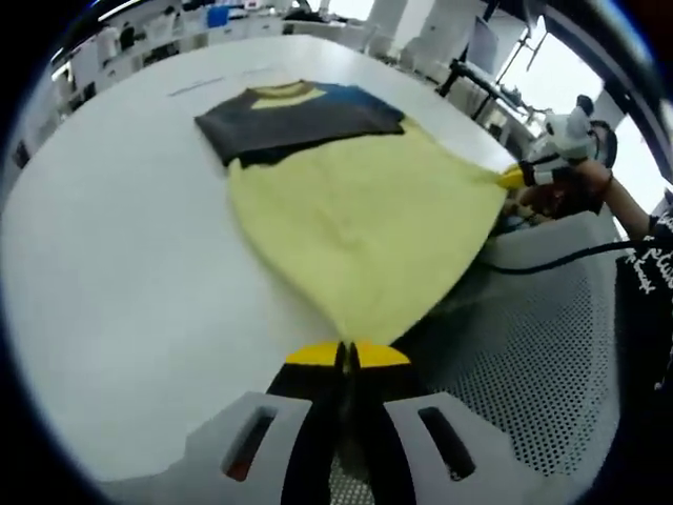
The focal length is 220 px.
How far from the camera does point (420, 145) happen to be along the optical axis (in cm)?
31.8

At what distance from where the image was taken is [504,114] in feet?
4.256

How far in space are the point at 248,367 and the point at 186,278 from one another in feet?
0.286

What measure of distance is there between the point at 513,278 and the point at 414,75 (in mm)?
4701

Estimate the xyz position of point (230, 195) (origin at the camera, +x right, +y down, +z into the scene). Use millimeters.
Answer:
(-112, -58, 196)

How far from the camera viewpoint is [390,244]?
19.2cm

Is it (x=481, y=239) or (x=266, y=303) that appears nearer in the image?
(x=266, y=303)

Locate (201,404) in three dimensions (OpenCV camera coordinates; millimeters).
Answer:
(-103, 108, 111)

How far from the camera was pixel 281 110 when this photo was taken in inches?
10.96

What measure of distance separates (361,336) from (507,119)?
7.203 feet

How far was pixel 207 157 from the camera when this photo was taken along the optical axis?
0.701 ft

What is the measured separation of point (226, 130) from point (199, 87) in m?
0.253

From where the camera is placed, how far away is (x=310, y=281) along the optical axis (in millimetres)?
166

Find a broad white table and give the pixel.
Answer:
(116, 263)

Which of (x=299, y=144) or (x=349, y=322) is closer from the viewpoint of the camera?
(x=349, y=322)

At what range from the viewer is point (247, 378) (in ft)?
0.434

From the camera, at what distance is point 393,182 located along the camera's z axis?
0.249 m

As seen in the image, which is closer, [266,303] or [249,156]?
[266,303]
